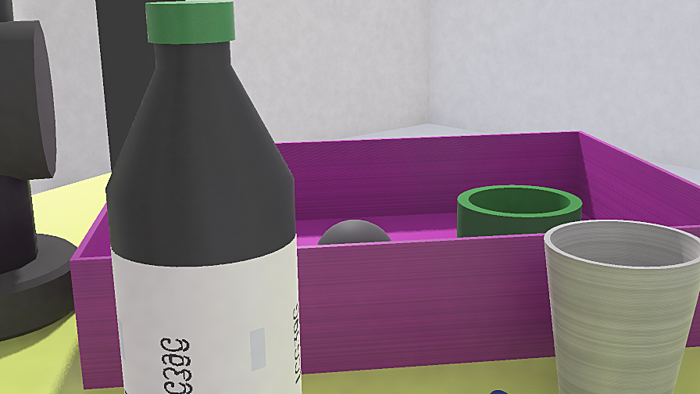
is the surface at x=282, y=153 nearer to camera compared to the surface at x=17, y=98
no
is the bottle located at x=202, y=223 nearer to camera compared to the surface at x=8, y=103
yes
is the surface at x=145, y=252 nearer to camera compared to the surface at x=104, y=238
yes
Estimate the distance between the camera and the surface at x=479, y=305. In centimetres, please.
47.3 cm
What's the range from the camera to the surface at x=562, y=388? In centimetres, please.
42.9 cm
how far is it the surface at x=145, y=252 to the bottle located at x=202, y=223
In centimetres, please.
2.3 cm
Straight-line distance, the surface at x=282, y=153 to the surface at x=17, y=98? In centimetres, please.
27.9 cm
